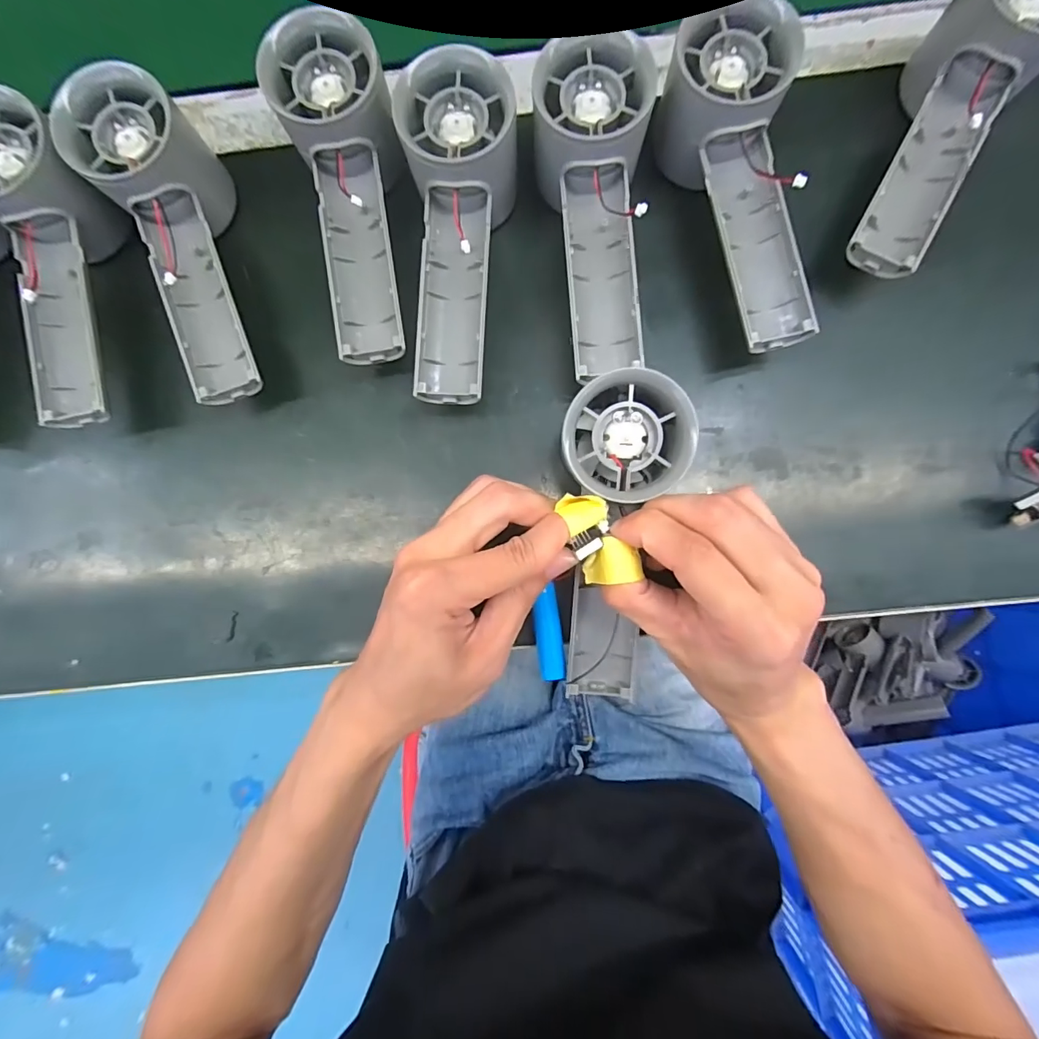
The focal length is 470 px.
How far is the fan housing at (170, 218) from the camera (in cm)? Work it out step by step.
Edge pixels: (83, 67), (262, 389)
Real span: about 19.2 cm
Apparent span = sqrt((262 - 83)^2 + (389 - 67)^2) = 368 px
Distance from the camera = focal length * real span / apparent span = 470 * 19.2 / 368 = 24.5 cm
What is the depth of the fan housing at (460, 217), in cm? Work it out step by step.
Edge pixels: (453, 45), (453, 404)
Real span: about 18.5 cm
Apparent span = 404 - 45 = 359 px
Distance from the camera = focal length * real span / apparent span = 470 * 18.5 / 359 = 24.2 cm
